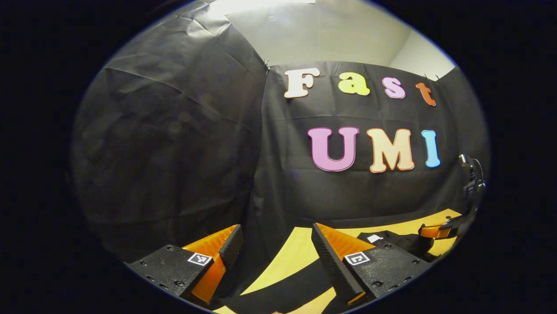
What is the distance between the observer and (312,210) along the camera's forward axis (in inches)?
30.96

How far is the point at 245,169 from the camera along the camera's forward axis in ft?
2.380

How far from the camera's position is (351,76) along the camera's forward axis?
769 millimetres

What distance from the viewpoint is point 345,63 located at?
2.587 ft

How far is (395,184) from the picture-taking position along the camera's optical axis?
61.0 centimetres

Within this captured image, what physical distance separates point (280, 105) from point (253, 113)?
24.0 centimetres

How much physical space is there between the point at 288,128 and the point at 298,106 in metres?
0.188

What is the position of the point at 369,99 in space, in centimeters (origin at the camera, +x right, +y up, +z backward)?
(60.6, 43.5, -71.7)

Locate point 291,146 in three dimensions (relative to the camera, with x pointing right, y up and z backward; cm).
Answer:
(8.5, 7.4, -87.5)

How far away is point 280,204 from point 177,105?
2.714 feet

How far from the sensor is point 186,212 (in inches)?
12.04

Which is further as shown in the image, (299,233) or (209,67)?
(299,233)

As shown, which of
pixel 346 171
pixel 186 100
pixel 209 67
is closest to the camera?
pixel 186 100

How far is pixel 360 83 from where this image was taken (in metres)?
0.741

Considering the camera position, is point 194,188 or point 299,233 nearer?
point 194,188

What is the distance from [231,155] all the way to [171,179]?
1.050 ft

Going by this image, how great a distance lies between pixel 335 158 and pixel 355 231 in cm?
47.3

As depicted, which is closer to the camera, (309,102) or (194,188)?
(194,188)

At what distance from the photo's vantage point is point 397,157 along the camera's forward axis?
61.5 cm

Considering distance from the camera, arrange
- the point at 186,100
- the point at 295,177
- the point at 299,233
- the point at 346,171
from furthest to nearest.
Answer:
the point at 295,177
the point at 346,171
the point at 299,233
the point at 186,100

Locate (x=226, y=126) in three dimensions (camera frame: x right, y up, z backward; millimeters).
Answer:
(-220, 147, -546)

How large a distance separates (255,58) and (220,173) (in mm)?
937

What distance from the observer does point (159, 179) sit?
0.242m
